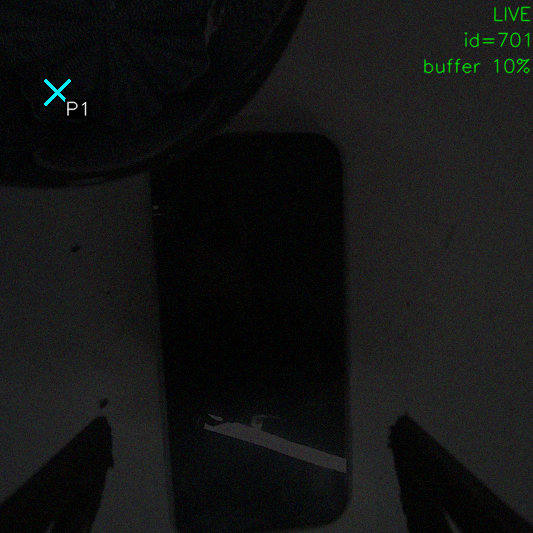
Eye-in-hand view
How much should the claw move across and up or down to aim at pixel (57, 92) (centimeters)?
Pointing the fingers straight at pixel (57, 92) calls for a shift of 5.7 cm left and 8.9 cm up.
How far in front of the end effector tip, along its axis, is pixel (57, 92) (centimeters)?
The remaining forward travel before the fingers are even with pixel (57, 92) is 4.2 cm.
